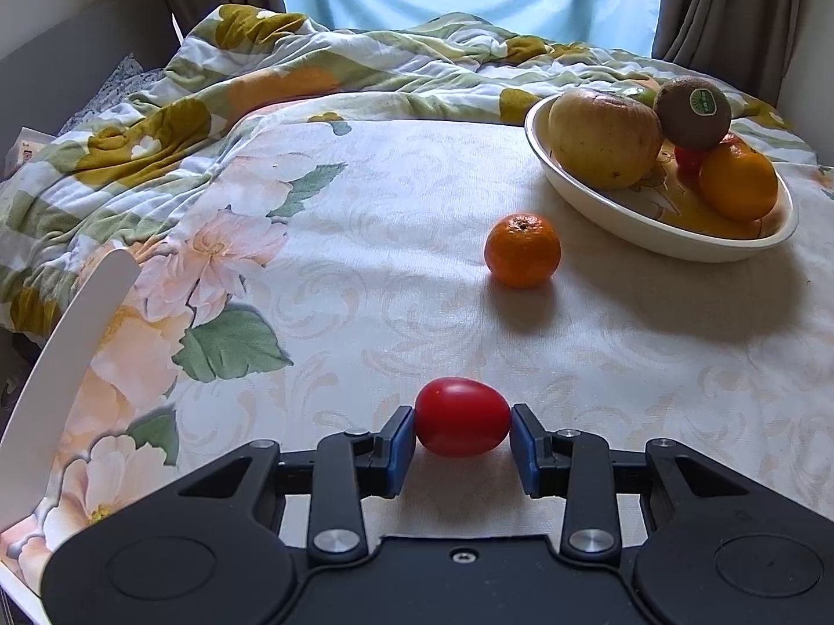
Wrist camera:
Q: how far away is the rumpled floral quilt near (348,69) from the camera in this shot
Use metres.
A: Close to 0.737 metres.
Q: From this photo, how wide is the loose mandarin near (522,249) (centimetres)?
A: roughly 3.6 centimetres
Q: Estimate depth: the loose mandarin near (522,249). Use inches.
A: About 7.6 inches from the camera.
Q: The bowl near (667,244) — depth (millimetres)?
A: 201 millimetres from the camera.
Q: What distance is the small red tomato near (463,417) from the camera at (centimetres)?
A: Roughly 13.3 centimetres from the viewpoint.
